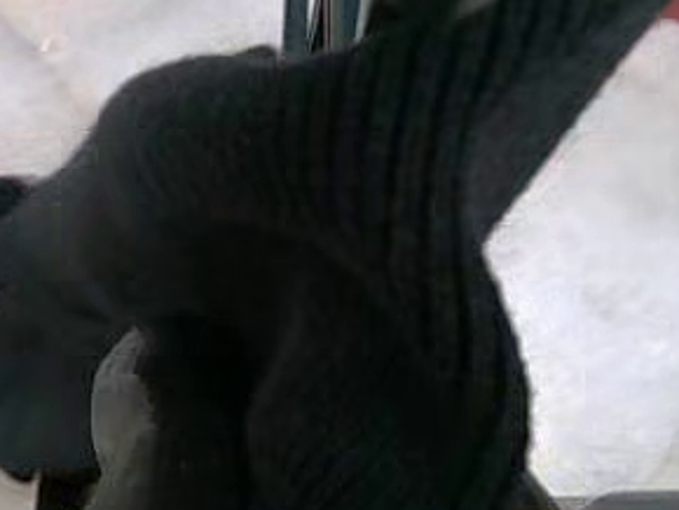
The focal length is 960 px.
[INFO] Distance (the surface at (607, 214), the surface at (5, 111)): 20.2 inches
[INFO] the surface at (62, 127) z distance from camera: 28.0 inches
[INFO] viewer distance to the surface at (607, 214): 33.7 inches
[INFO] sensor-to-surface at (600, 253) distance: 33.5 inches
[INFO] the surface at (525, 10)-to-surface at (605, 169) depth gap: 30.8 inches
